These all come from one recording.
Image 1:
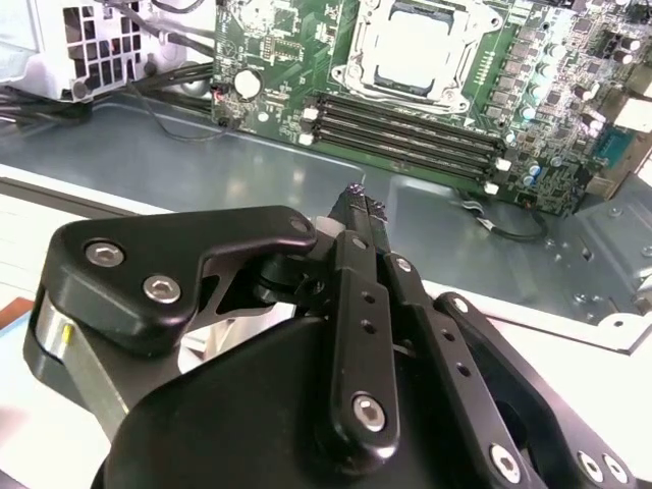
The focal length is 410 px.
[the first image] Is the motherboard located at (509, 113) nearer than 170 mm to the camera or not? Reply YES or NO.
NO

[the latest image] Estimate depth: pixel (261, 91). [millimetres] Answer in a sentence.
I'd estimate 313 mm.

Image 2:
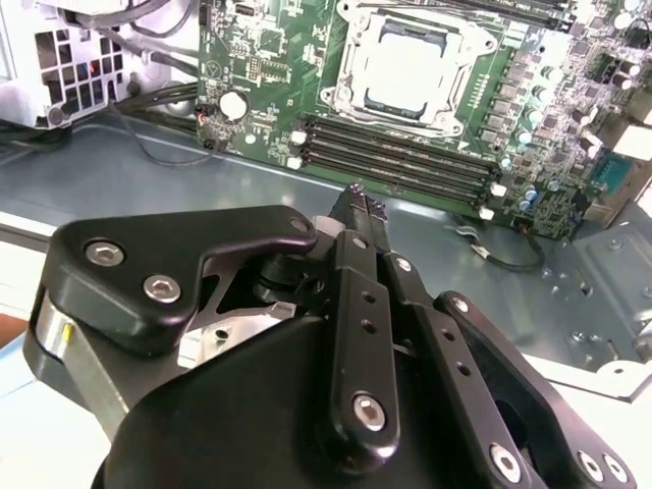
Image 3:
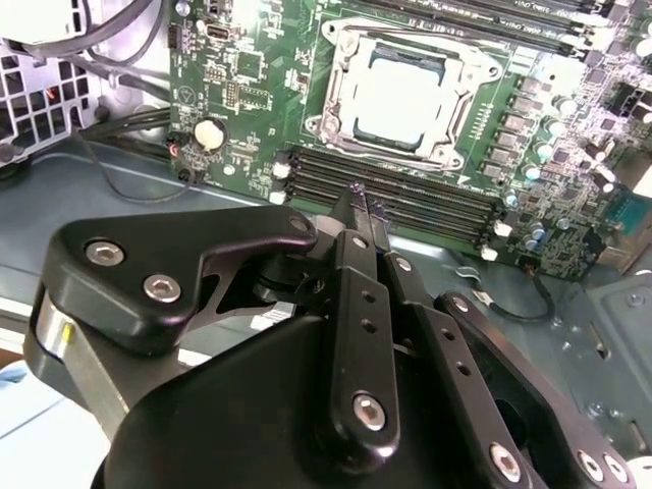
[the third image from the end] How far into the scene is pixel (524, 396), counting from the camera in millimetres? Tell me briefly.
Somewhere near 92 mm.

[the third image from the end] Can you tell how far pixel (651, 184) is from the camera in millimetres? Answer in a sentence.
It's 251 mm away.

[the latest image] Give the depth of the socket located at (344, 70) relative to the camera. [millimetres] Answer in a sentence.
It's about 233 mm away.

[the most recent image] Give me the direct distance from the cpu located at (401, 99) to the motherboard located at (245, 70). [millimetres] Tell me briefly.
97 mm

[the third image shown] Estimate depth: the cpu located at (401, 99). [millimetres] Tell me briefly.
About 234 mm from the camera.

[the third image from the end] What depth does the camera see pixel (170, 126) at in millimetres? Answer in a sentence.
I'd say 321 mm.

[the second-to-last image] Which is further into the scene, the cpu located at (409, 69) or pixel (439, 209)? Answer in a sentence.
The more distant is pixel (439, 209).

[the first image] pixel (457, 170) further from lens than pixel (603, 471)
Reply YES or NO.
YES

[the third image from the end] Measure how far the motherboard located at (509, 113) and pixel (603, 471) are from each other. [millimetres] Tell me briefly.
Approximately 267 mm.

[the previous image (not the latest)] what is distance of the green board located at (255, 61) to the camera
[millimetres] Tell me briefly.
Roughly 282 mm.

